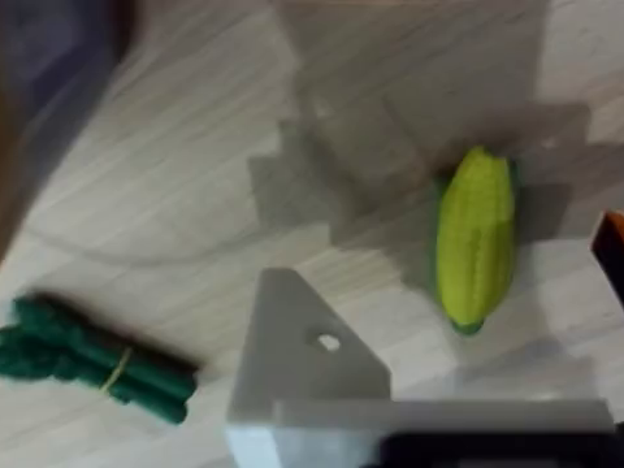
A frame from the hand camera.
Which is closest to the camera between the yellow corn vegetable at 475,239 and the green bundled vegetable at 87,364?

The yellow corn vegetable sits closer.

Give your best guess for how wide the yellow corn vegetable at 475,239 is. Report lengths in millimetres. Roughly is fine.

Close to 32 millimeters.

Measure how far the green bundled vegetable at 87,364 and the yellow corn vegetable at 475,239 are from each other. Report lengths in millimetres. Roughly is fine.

The distance is about 186 millimeters.

